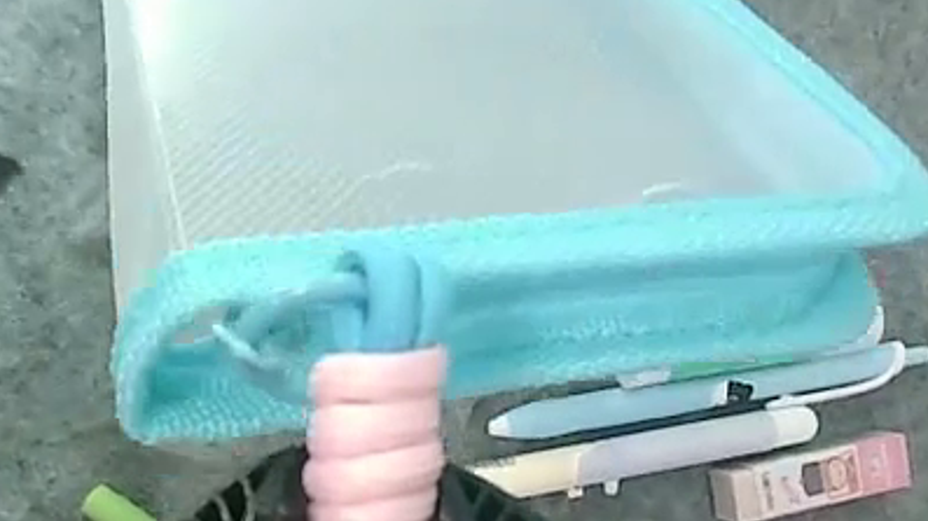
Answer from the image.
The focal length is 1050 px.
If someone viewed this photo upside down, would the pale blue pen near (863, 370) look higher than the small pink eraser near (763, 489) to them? no
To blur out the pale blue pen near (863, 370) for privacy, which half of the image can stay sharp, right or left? left
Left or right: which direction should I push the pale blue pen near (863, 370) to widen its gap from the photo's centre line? right
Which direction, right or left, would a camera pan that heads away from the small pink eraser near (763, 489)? left
